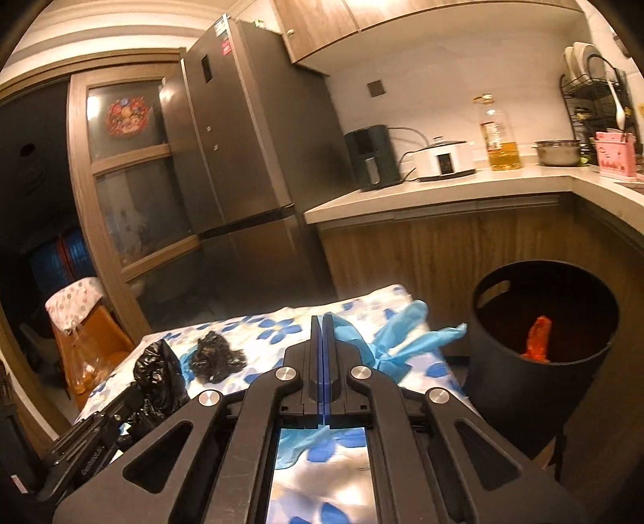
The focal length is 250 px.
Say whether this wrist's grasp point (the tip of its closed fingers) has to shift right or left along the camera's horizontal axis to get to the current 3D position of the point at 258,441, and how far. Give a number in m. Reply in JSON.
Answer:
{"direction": "left", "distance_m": 0.017}

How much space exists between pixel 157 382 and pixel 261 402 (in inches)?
5.97

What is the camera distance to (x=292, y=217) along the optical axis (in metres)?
0.92

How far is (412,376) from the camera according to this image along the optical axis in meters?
0.28

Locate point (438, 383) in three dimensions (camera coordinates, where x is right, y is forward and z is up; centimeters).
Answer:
(14.7, 26.0, -14.9)

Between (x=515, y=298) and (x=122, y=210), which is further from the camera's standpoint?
(x=122, y=210)

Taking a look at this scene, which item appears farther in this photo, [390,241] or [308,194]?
[308,194]

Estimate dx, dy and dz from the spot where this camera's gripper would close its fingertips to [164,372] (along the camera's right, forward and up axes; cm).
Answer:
(-12.8, 3.0, -5.2)

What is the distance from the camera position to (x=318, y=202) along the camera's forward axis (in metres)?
1.06

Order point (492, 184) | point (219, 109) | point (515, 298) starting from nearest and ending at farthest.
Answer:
point (515, 298) → point (492, 184) → point (219, 109)

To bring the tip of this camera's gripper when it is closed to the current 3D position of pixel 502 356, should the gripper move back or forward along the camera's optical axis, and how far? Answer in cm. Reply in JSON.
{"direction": "forward", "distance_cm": 5.0}

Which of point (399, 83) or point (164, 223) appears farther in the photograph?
point (164, 223)

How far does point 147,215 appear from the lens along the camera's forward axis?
44.15 inches

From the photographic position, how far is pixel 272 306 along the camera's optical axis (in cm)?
115.2

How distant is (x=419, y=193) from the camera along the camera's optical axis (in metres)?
0.72

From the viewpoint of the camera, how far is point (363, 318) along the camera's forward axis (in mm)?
464

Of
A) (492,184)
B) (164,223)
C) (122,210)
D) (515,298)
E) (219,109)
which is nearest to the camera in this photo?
(515,298)

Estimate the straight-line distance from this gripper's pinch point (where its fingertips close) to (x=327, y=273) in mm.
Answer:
942

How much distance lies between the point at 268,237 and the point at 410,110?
96.9cm

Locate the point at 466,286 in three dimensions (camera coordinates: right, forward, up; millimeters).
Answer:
(506, 758, -79)

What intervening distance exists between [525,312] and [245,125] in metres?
0.99

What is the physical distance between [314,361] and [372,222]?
0.82 metres

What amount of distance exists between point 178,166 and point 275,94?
0.69 metres

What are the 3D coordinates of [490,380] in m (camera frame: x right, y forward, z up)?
(0.188, 0.207, -0.129)

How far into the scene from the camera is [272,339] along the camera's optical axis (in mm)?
450

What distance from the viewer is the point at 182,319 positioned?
4.102ft

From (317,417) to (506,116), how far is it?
119.1 centimetres
